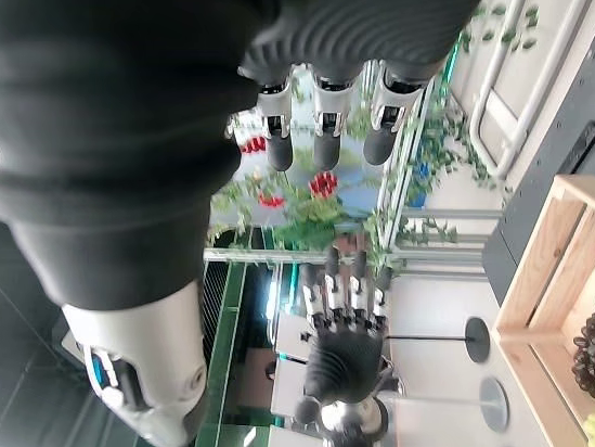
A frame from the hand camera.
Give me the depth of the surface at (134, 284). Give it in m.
Somewhere near 0.064 meters.
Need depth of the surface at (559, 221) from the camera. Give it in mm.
Maybe 390 millimeters.
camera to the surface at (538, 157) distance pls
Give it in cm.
The surface at (538, 157) sits about 66.0 centimeters away.
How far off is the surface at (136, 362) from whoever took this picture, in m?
The depth is 0.075 meters.
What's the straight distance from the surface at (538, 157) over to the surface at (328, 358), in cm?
About 57.9 centimeters, straight-line.
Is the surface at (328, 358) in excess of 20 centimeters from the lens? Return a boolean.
true
